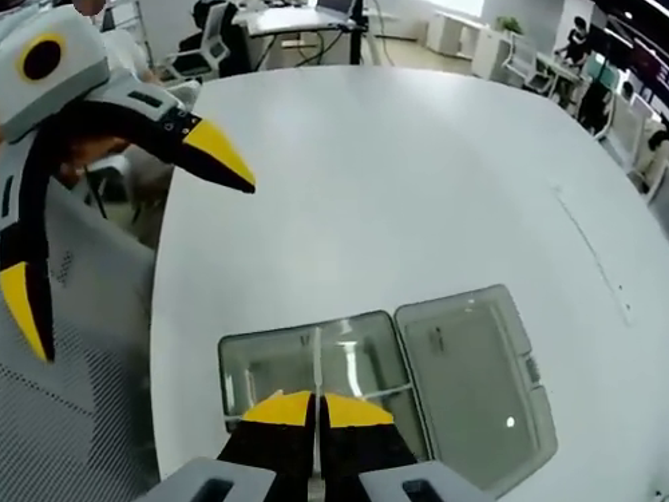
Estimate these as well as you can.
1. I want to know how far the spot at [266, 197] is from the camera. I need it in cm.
About 30.4 cm
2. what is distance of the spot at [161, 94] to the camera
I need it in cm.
About 12.4 cm
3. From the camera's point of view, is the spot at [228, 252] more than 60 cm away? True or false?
False
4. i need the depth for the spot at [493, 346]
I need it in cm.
About 18.9 cm
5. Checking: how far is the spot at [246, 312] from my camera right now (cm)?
About 22.5 cm
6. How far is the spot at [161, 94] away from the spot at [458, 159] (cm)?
About 37.5 cm
